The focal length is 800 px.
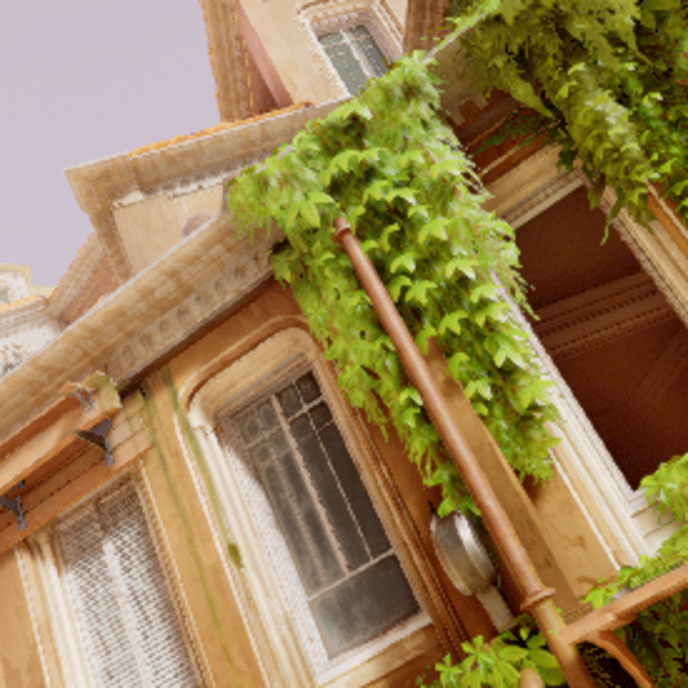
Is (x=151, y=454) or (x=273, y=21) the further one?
(x=273, y=21)

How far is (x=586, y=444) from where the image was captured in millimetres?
6162

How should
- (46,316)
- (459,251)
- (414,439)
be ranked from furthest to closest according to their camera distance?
(46,316) → (459,251) → (414,439)

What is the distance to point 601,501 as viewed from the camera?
585 cm

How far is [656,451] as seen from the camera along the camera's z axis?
15.4 metres

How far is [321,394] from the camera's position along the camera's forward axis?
7.65m

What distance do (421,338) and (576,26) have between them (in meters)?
2.78

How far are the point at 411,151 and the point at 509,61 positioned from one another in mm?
1103

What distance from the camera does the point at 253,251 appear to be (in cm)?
768

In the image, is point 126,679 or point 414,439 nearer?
point 414,439

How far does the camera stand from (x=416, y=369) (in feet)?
19.9

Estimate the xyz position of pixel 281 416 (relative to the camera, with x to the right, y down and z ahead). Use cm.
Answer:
(-59, 71, 774)

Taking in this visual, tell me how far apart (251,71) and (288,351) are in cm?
929

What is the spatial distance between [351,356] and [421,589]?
1954mm

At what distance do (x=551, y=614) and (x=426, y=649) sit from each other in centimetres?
151

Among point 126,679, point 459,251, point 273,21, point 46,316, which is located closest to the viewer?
point 459,251

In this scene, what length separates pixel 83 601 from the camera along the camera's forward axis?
8.05 meters

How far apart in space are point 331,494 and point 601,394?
885 centimetres

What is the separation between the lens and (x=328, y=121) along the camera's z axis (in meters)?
7.08

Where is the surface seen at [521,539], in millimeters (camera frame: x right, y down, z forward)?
(1275, 1393, 5604)

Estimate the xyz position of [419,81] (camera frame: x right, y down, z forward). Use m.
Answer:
(0.64, -2.19, 6.78)

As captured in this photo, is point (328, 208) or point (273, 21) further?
point (273, 21)

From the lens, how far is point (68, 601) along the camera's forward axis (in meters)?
8.09
